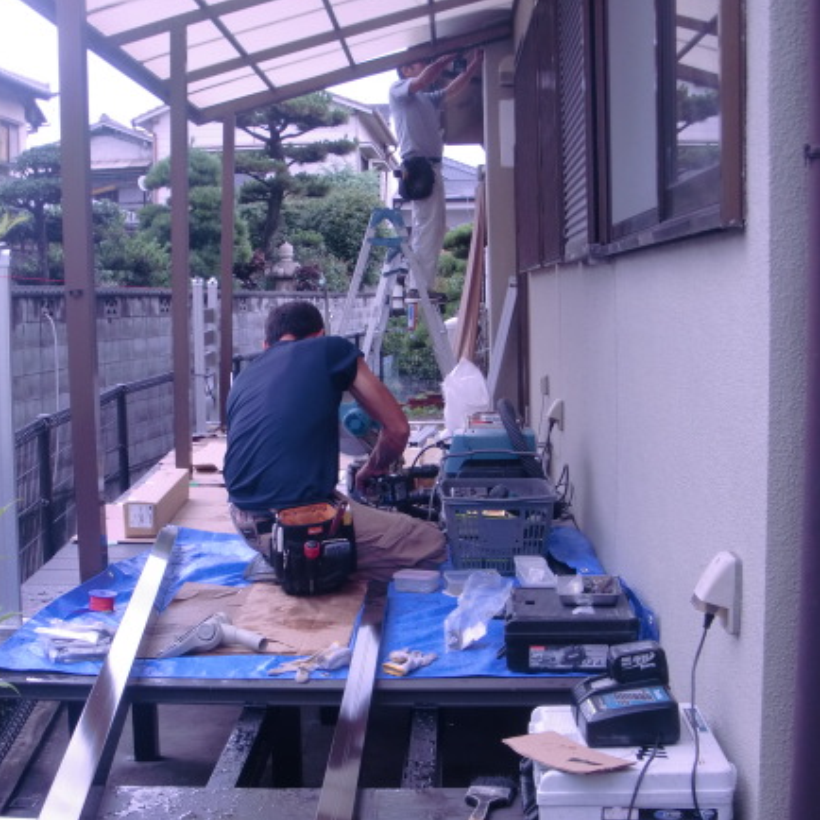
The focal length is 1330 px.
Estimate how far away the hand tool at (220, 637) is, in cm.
337.9
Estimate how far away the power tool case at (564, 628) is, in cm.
326.3
